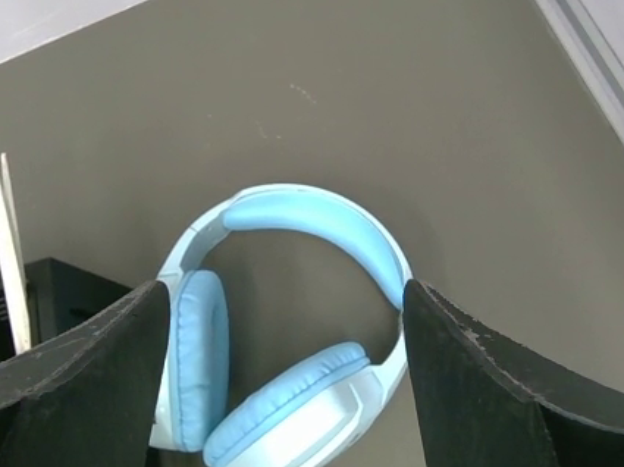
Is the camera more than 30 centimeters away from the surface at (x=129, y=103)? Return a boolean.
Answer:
true
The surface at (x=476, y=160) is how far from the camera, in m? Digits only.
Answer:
0.450
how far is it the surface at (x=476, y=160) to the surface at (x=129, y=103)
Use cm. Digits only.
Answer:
30.8
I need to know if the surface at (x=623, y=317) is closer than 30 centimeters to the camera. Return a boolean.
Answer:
false
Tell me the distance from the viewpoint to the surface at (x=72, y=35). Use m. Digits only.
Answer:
0.550
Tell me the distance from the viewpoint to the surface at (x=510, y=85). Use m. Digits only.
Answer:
0.462
